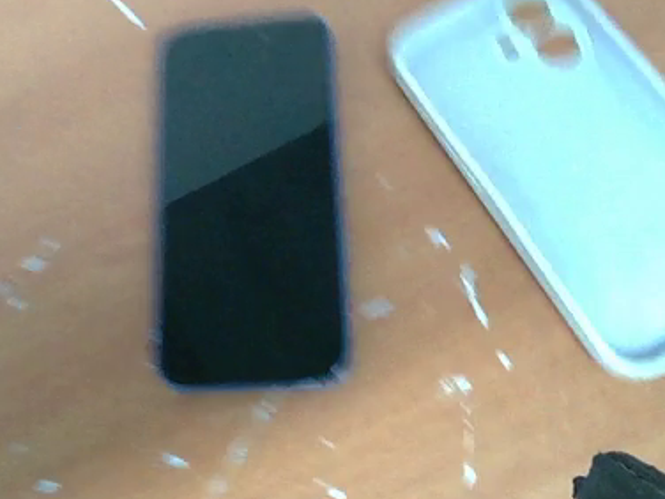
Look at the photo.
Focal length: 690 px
**Question:** At which pixel can you see a dark phone, and how far away, in centimeters?
**Answer:** (248, 199), 26.3 cm

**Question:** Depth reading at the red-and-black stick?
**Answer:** The camera can't see the red-and-black stick from here.

**Question:** depth from camera for the white phone case at pixel (602, 172)
**Answer:** Roughly 26.7 cm from the viewpoint.

